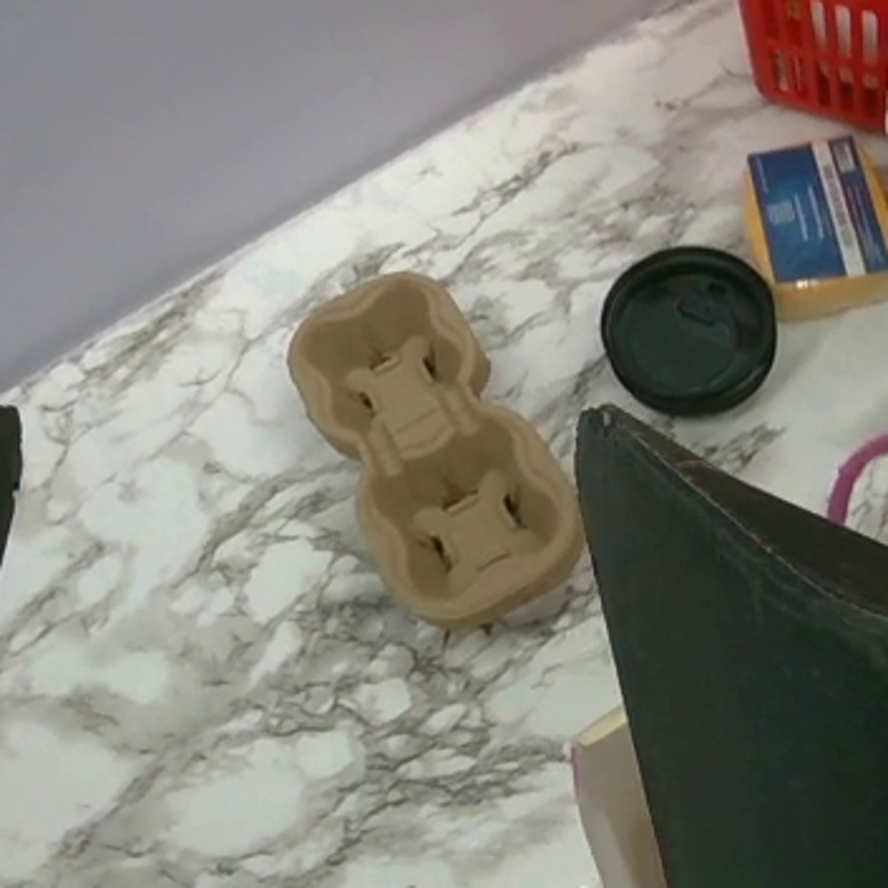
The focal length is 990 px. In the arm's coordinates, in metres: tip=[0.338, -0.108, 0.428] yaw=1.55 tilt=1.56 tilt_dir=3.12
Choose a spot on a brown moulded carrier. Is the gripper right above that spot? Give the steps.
Brown moulded carrier: at (466, 499)
Going straight down, the gripper lands at: (590, 877)
Error right in the image ~ -0.036 m
Error up in the image ~ 0.183 m
Image right, in the arm's axes = (cos(yaw), sin(yaw)) = (cos(1.55), sin(1.55)) = (0.021, 1.000)
Image up, in the arm's axes = (-sin(yaw), cos(yaw)) = (-1.000, 0.021)
Move = error right * image right + error up * image up = -0.036 * (0.021, 1.000) + 0.183 * (-1.000, 0.021) = (-0.184, -0.032) m
New position = tip + move = (0.338, -0.108) + (-0.184, -0.032) = (0.154, -0.140) m
Length of the move = sqrt((-0.184)**2 + (-0.032)**2) = 0.187 m
Lined up (within 0.02 m)? 0.187 >= 0.02, so no
